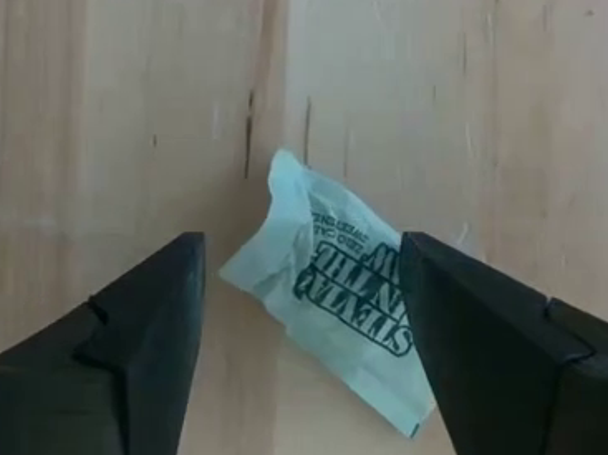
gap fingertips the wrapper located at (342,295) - 0.8 centimeters
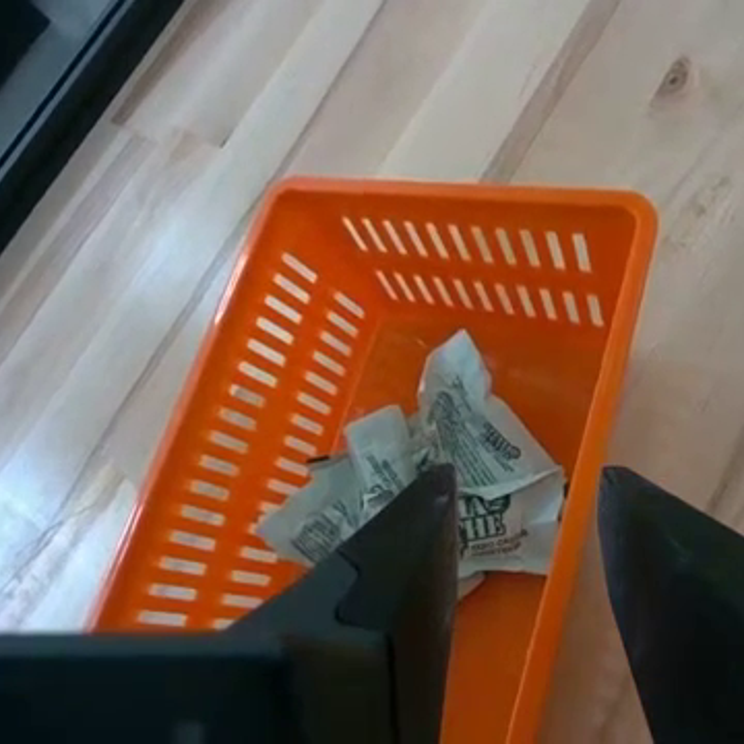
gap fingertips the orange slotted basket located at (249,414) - 11.1 centimeters
